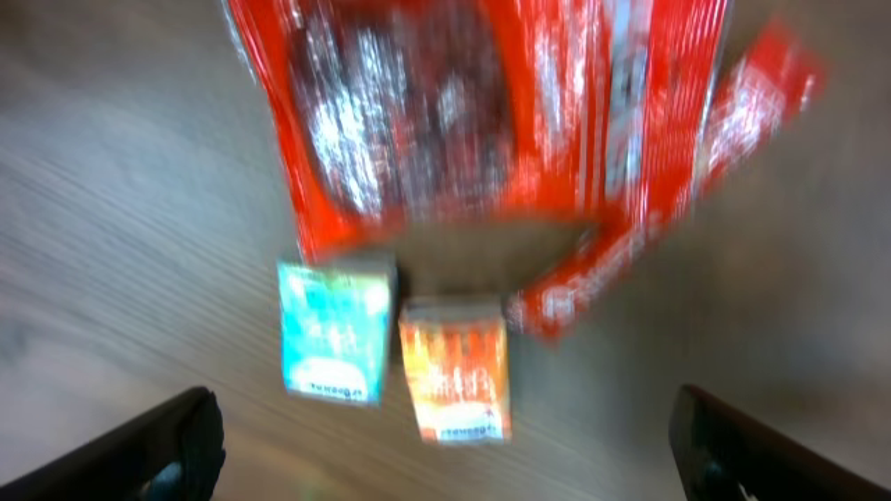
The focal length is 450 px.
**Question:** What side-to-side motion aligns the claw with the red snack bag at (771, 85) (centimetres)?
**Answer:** For the red snack bag at (771, 85): 12.5 centimetres right.

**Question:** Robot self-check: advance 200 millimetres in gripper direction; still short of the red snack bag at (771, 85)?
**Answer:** no

